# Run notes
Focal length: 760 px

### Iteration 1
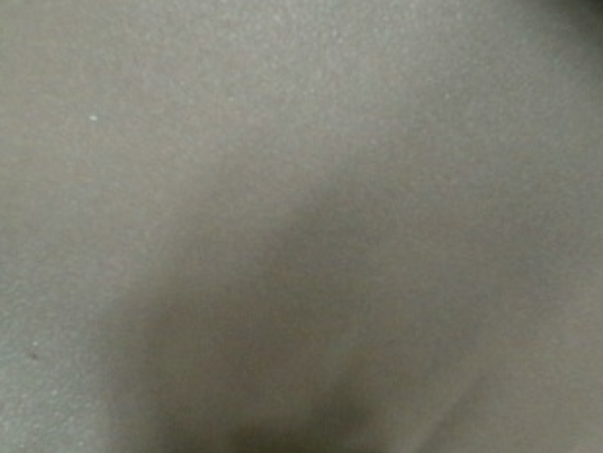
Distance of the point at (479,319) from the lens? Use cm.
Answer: 14.7

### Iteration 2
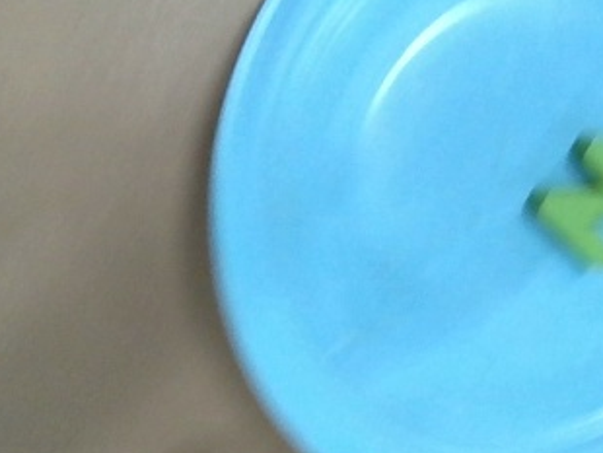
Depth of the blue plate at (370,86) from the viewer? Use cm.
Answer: 20.5
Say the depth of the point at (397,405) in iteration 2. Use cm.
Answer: 22.0

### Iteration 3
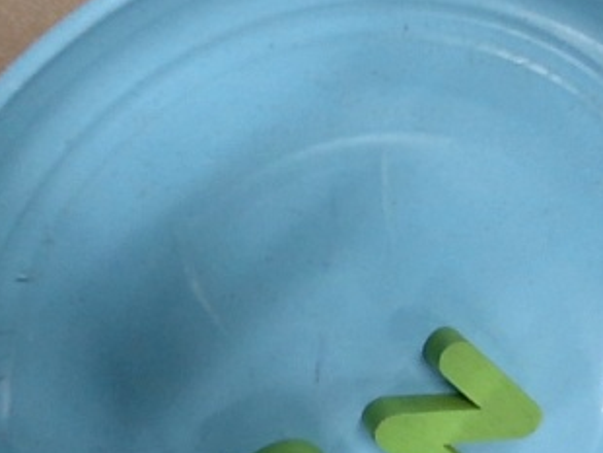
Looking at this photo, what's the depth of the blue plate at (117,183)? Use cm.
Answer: 14.2

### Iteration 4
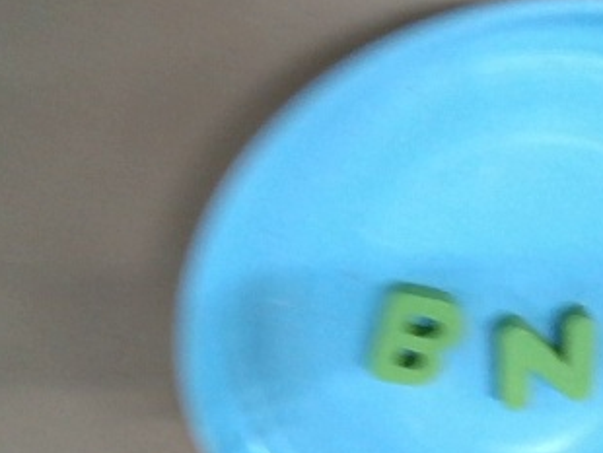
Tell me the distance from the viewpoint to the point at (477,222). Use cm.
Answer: 21.6
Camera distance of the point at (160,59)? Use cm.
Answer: 20.3
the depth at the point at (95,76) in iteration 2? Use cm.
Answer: 19.7
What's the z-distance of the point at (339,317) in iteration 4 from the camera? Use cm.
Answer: 22.8
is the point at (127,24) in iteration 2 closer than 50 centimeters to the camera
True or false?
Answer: true
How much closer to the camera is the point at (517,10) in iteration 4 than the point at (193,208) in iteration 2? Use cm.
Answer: 3.6
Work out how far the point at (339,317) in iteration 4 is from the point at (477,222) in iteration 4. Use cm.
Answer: 5.0
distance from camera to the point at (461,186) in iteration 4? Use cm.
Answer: 21.1
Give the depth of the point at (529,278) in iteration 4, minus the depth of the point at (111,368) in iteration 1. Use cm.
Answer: 7.4
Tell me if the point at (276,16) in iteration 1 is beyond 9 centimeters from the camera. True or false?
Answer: true
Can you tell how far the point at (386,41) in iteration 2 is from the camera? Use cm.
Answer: 20.3
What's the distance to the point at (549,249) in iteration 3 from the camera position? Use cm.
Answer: 16.2
